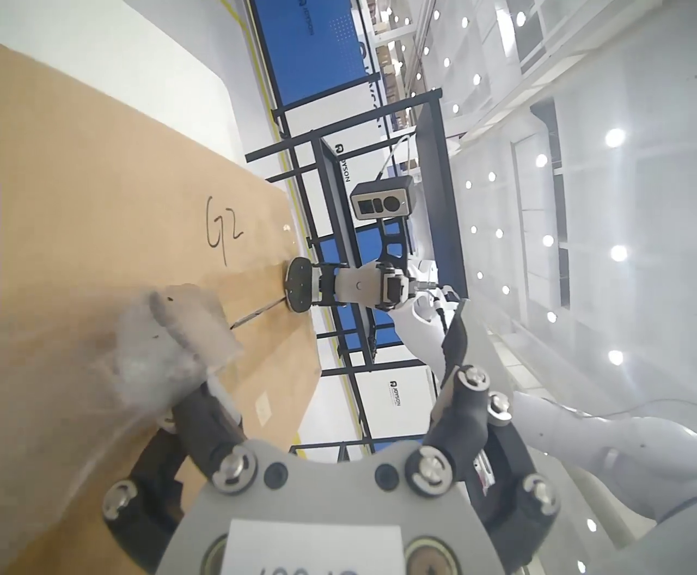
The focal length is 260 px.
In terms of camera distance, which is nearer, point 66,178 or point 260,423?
point 66,178

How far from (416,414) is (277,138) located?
3.828m

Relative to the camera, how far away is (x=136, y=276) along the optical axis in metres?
0.113

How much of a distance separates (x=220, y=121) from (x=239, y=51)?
8.320 ft

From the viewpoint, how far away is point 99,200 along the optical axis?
10.0 cm

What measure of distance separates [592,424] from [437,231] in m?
0.680

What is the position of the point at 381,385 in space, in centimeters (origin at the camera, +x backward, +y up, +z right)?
(-346.1, -124.5, 64.2)

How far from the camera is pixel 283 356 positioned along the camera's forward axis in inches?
9.69

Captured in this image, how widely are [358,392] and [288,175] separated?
2.975 meters

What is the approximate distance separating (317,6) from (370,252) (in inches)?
98.79

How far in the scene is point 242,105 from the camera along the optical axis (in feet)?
6.829

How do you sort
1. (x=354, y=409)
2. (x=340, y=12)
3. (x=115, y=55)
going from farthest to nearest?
(x=354, y=409), (x=340, y=12), (x=115, y=55)

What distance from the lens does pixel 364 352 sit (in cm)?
90.8

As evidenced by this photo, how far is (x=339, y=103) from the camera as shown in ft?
8.693

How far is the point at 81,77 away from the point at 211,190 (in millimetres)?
247

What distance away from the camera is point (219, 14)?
1949 mm

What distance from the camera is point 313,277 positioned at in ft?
0.985

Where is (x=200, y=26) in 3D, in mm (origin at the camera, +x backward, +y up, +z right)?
(-1654, 1842, -922)

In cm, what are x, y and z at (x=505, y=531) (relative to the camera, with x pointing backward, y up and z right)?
(-6.2, -6.2, 4.5)

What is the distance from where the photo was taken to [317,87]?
262.8cm

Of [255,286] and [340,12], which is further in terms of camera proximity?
[340,12]

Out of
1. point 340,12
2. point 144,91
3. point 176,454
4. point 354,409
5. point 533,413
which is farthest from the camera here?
point 354,409

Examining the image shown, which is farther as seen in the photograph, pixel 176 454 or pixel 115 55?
pixel 115 55
